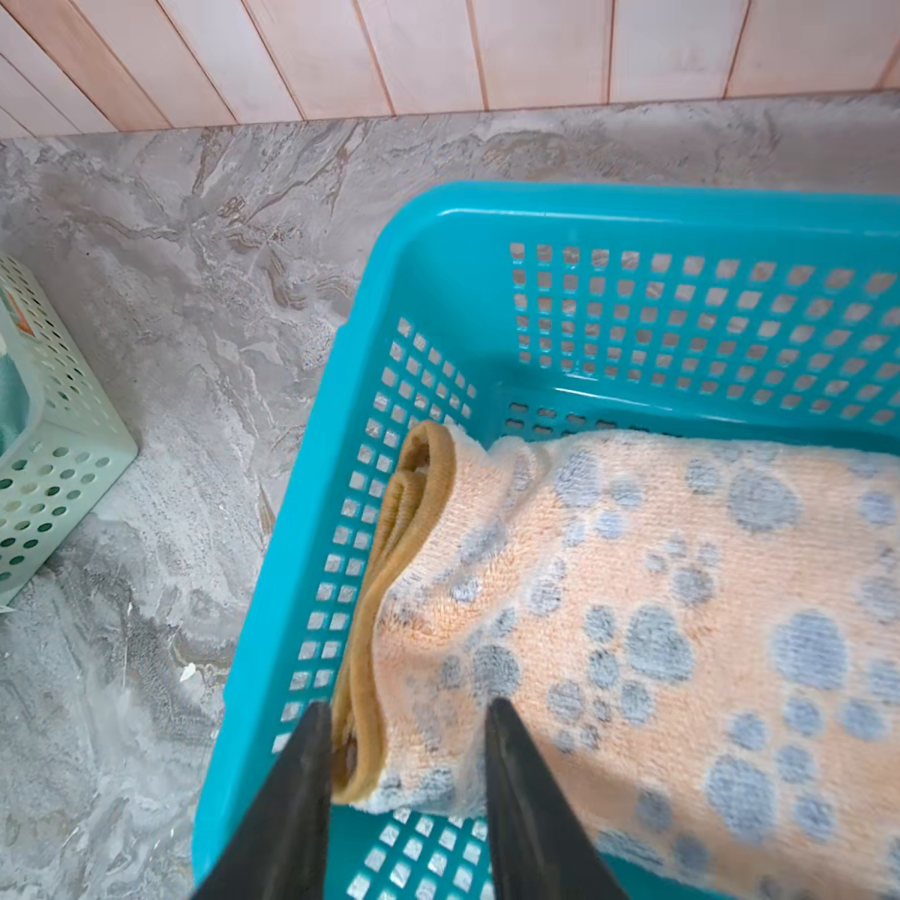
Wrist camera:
the mint-green basket at 64,421 horizontal offset from tool tip:
left: 20.0 cm
vertical error from the tool axis to the teal basket at 734,211, wrist view:
up: 7.7 cm
the peach paw-print towel at 773,623 L-R distance from jaws:
right: 14.6 cm
required lateral move for the teal basket at 734,211:
right
